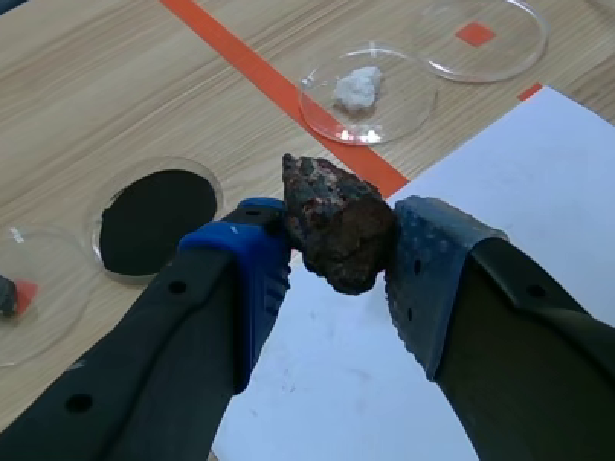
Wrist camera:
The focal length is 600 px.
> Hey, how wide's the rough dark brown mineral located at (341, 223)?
Best guess: 3 cm.
